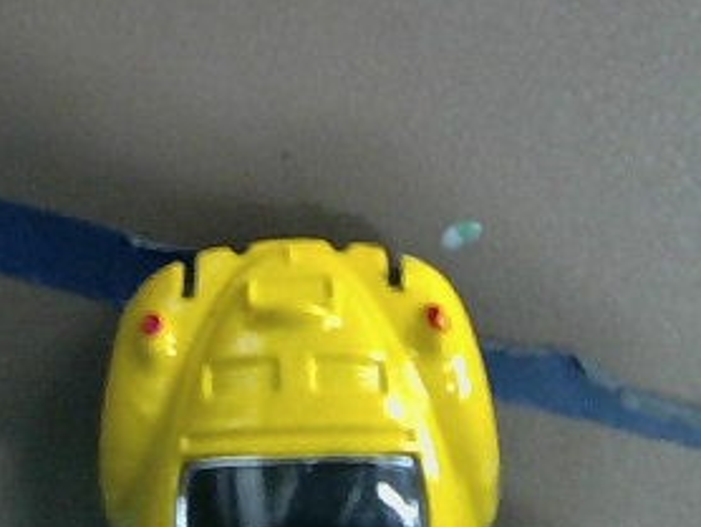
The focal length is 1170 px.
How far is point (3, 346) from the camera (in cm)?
15.8
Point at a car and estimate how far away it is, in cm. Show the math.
Location: (298, 424)
Endpoints: (102, 470), (498, 470)
Size in pixels = 498 - 102 = 396 px
Physical size ≈ 4.4 cm
Depth = focal length * physical size / size in pixels = 1170 * 4.4 / 396 = 13.0 cm
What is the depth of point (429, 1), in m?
0.15
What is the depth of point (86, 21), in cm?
14.9
